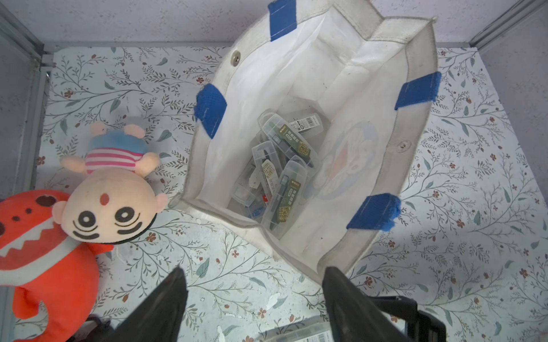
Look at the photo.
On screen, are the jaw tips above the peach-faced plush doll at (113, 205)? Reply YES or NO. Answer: NO
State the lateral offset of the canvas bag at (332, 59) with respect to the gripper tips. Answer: 4.2in to the right
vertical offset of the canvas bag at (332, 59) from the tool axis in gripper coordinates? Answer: 3.8in up
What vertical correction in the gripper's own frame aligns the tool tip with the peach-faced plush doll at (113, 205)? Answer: 2.7in down
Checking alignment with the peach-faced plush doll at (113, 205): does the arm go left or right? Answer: Left
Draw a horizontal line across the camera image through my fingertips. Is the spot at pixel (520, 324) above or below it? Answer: Below
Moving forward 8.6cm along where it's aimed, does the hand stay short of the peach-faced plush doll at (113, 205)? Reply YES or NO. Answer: YES
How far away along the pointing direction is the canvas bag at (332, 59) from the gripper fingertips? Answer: 10.2in
